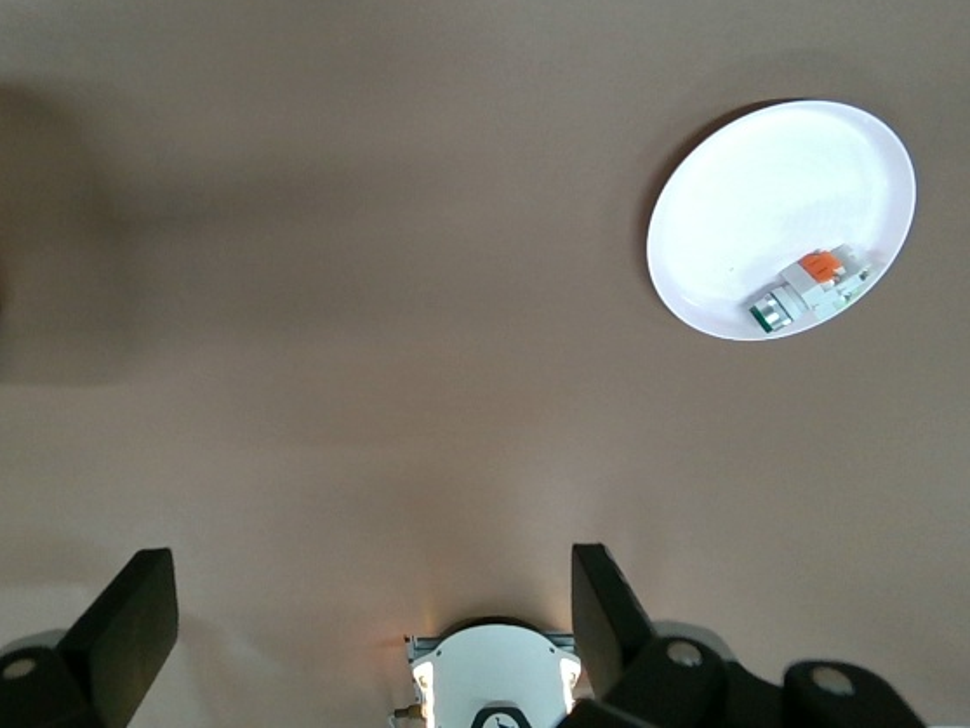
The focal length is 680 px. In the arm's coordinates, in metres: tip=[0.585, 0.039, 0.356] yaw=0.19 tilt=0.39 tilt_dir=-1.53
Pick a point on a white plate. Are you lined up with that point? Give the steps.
White plate: at (793, 179)
Going straight down, the gripper lands at: (426, 152)
Offset right in the picture ~ 0.262 m
Offset up in the picture ~ -0.019 m
Picture right, in the arm's axes = (cos(yaw), sin(yaw)) = (cos(0.19), sin(0.19)) = (0.982, 0.189)
Picture up, in the arm's axes = (-sin(yaw), cos(yaw)) = (-0.189, 0.982)
Move = offset right * picture right + offset up * picture up = 0.262 * (0.982, 0.189) + (-0.019) * (-0.189, 0.982) = (0.261, 0.031) m
New position = tip + move = (0.585, 0.039) + (0.261, 0.031) = (0.846, 0.070) m
Length of the move = sqrt(0.261**2 + 0.031**2) = 0.263 m
Lined up (within 0.02 m)? 0.263 >= 0.02, so no
